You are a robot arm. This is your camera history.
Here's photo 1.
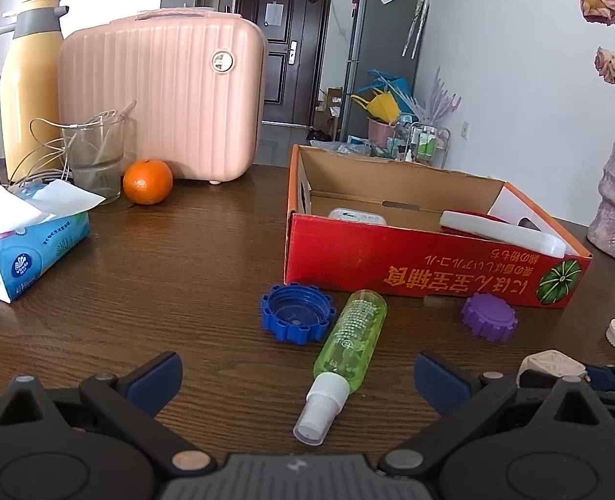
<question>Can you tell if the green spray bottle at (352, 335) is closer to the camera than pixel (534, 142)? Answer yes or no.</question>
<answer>Yes</answer>
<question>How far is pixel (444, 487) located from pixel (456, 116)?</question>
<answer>2156 mm</answer>
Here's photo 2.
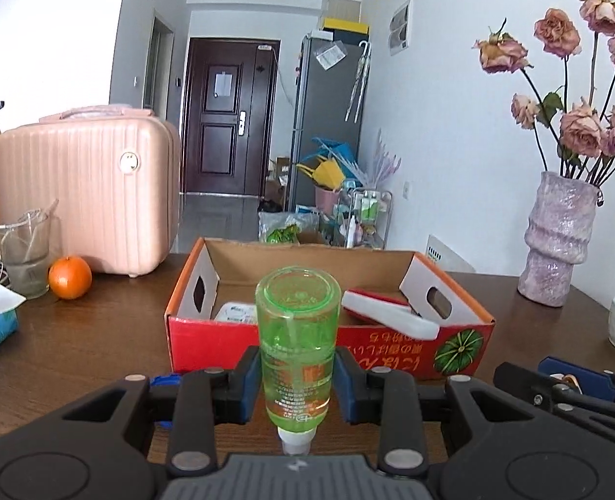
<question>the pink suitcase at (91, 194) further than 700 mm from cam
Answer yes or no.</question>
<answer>No</answer>
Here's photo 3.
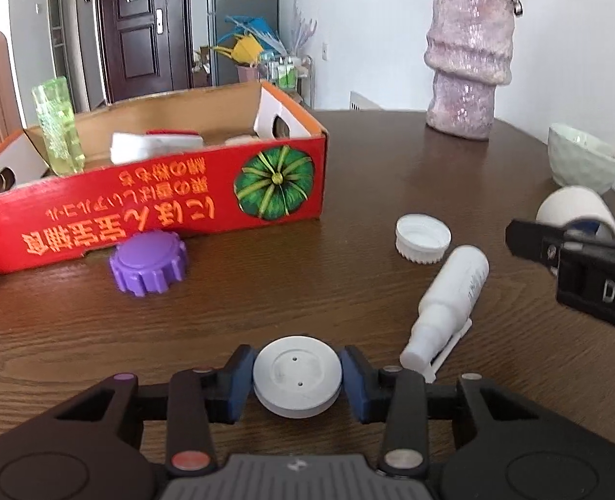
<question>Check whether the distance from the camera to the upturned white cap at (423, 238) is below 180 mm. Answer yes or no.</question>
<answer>No</answer>
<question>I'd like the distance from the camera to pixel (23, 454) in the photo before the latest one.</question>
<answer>45 mm</answer>
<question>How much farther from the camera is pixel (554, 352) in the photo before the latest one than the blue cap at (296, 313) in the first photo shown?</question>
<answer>141 mm</answer>
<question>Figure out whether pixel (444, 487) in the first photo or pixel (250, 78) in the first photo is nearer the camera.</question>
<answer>Pixel (444, 487) in the first photo</answer>
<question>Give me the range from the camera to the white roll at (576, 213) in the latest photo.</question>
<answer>132 mm</answer>
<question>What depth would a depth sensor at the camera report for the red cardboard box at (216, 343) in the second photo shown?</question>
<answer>300 mm</answer>
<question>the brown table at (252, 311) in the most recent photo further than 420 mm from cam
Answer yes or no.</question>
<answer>No</answer>
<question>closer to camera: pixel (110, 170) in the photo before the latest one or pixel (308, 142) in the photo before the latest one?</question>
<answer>Pixel (110, 170) in the photo before the latest one</answer>
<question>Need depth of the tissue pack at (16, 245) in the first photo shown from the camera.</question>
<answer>237 mm</answer>
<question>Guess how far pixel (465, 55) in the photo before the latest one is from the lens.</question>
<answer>1269 mm</answer>
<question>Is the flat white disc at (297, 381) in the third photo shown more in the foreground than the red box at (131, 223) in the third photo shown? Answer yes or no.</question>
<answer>Yes</answer>
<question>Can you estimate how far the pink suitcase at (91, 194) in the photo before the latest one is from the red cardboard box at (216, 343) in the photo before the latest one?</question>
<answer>306 mm</answer>
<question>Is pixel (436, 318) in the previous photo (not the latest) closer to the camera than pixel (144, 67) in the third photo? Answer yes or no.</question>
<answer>Yes</answer>
